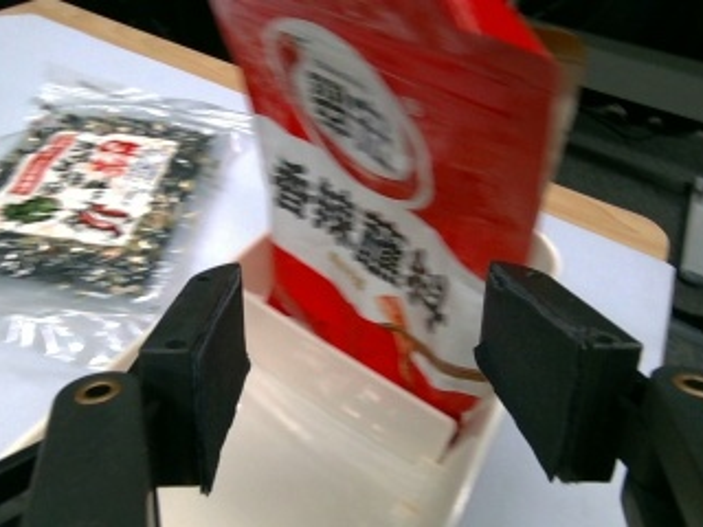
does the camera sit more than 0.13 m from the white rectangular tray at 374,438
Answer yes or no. yes
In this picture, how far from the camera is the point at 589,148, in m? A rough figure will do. 1.74 m
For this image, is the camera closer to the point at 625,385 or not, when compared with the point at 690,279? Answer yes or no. yes
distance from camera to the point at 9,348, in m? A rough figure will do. 0.25 m
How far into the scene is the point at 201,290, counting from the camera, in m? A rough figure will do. 0.09 m
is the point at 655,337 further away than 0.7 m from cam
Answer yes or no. no
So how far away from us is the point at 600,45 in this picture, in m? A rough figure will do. 1.45 m
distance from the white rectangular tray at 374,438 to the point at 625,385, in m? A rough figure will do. 0.17 m
